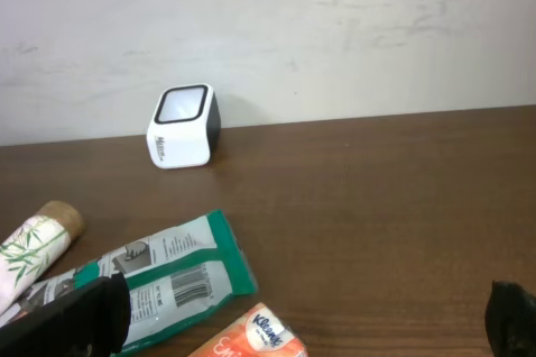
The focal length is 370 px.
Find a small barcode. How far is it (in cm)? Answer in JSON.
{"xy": [191, 280], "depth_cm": 31.7}
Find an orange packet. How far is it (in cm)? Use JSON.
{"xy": [275, 346], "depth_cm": 23.4}
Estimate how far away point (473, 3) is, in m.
0.509
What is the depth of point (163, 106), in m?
0.561
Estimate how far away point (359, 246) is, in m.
0.350
